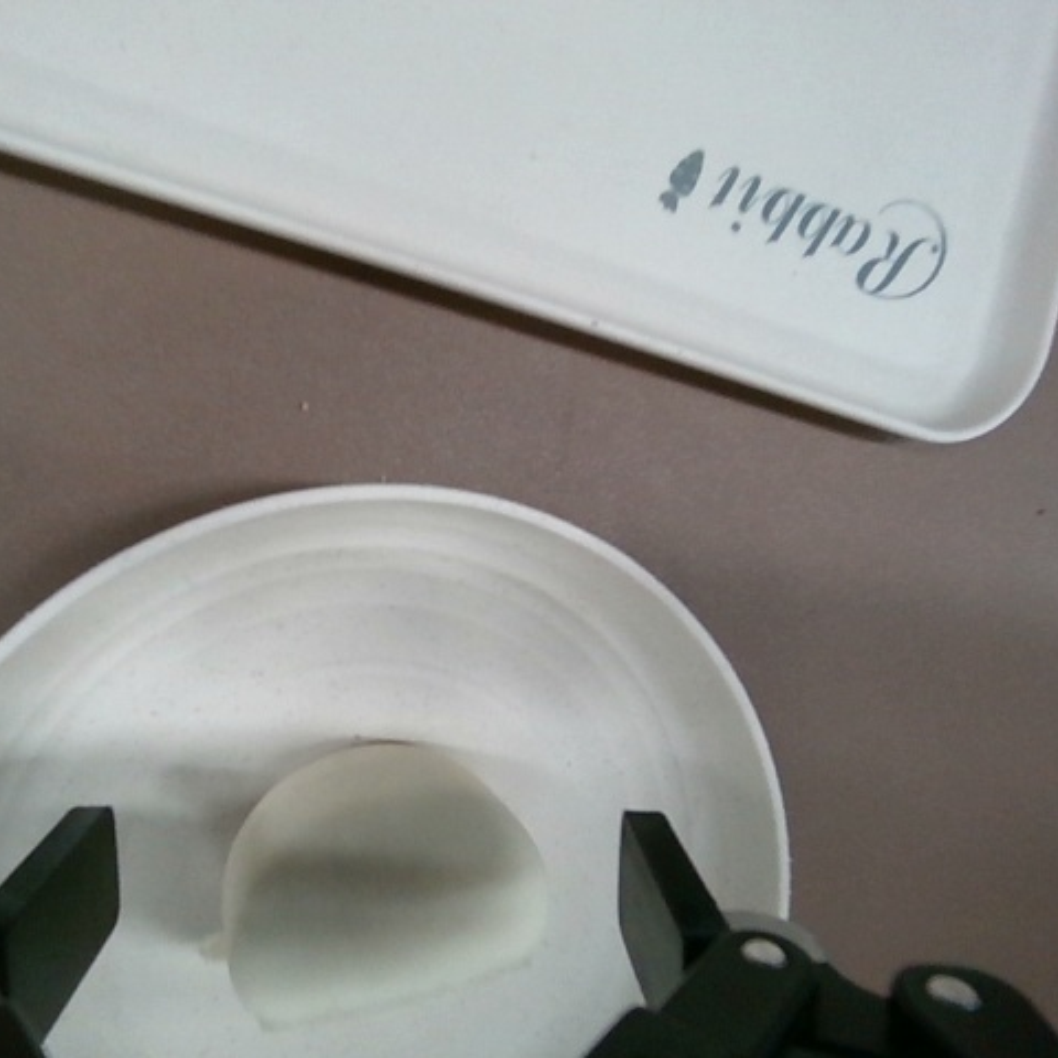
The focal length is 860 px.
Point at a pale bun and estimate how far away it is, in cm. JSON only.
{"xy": [382, 884], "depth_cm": 16.7}
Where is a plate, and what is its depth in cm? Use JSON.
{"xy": [373, 598], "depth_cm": 18.2}
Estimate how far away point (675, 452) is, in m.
0.209
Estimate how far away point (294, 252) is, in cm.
18.0
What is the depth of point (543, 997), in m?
0.202
